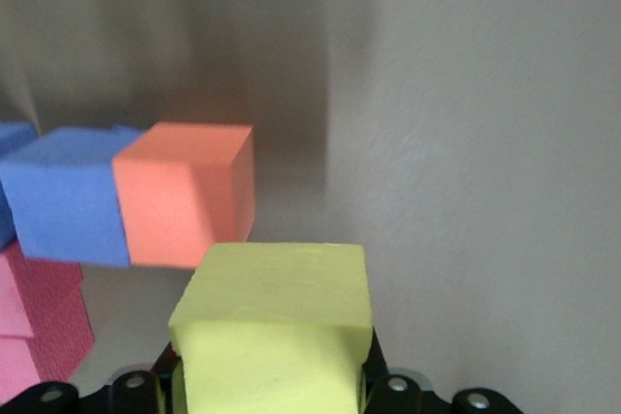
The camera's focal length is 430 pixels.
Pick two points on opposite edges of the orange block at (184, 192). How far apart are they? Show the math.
Real size: about 8.4 cm
Opposite edges: (184, 124), (184, 266)
Size in the image = 266 - 124 = 142 px
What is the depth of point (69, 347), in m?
0.309
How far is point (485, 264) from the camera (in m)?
0.286
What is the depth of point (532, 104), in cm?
24.0
